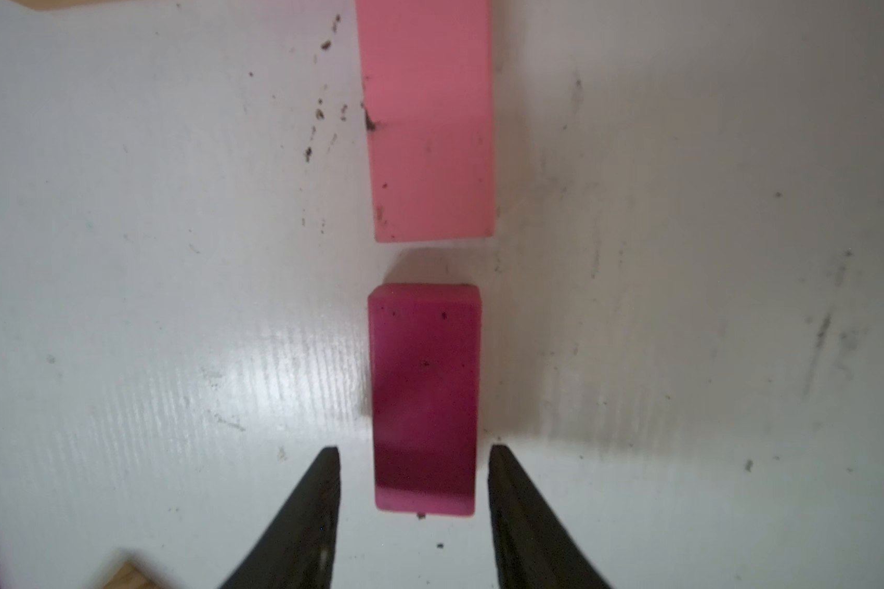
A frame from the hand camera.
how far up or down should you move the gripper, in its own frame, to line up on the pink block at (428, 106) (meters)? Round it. up: 0.08 m
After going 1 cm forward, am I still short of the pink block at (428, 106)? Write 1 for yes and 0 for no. 1
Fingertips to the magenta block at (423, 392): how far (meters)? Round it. 0.02 m
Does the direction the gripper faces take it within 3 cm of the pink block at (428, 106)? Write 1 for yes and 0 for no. 0
